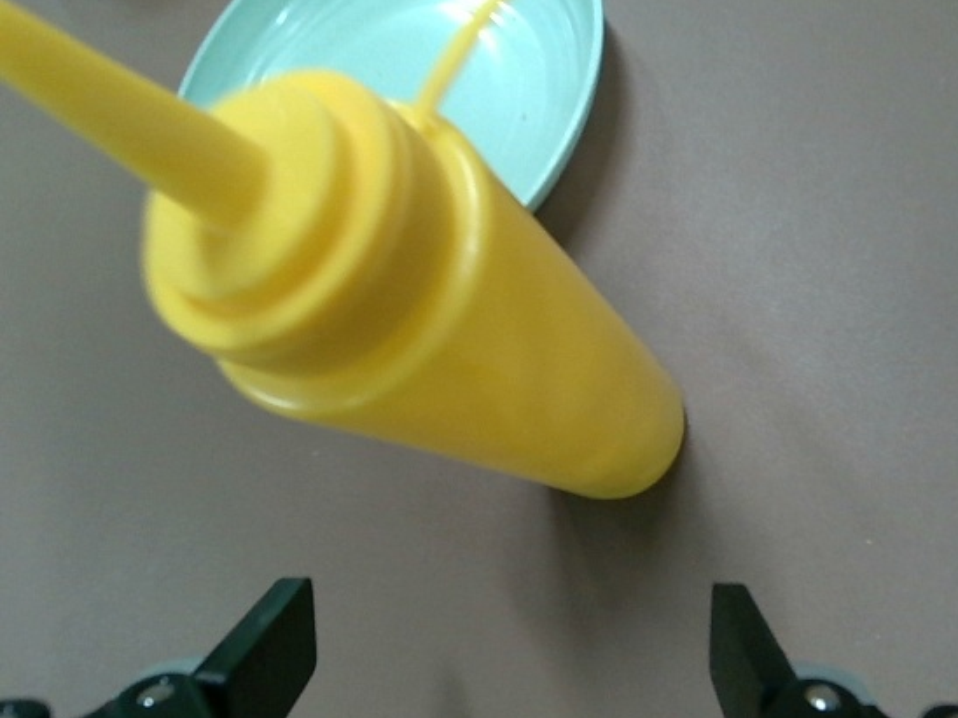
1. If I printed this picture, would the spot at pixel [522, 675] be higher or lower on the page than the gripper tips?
lower
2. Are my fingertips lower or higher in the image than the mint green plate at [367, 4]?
lower
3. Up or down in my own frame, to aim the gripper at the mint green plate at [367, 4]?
up
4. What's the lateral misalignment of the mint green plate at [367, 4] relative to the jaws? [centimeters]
left 7.6
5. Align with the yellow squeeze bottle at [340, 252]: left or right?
left
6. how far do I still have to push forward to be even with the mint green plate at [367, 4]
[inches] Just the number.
6.4
